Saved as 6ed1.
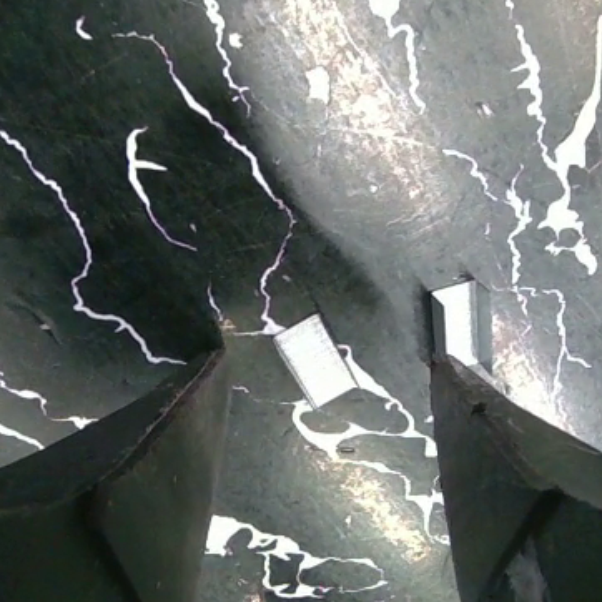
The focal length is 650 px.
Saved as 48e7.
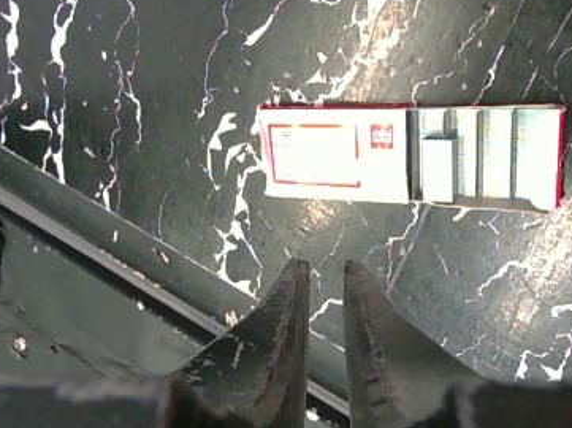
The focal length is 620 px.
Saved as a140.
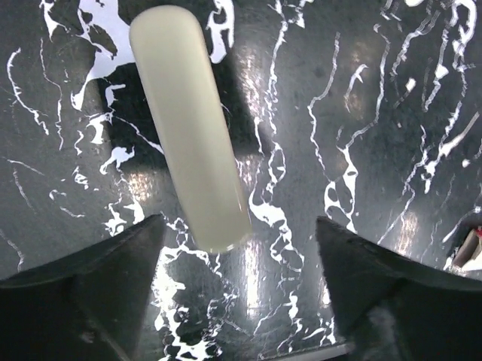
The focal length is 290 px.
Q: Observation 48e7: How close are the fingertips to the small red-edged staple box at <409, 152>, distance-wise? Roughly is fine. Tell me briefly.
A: About 110 mm from the small red-edged staple box at <409, 152>.
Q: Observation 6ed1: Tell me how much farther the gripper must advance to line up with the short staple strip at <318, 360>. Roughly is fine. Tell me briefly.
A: About 7 mm along the axis.
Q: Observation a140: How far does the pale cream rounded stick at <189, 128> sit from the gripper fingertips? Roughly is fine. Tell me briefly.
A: My estimate: 56 mm.
